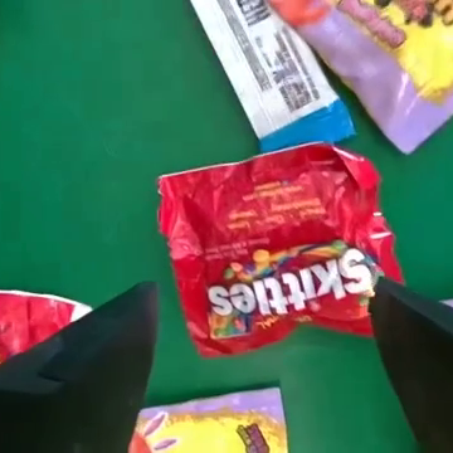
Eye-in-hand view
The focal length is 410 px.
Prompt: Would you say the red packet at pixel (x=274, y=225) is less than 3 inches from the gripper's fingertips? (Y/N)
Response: Y.

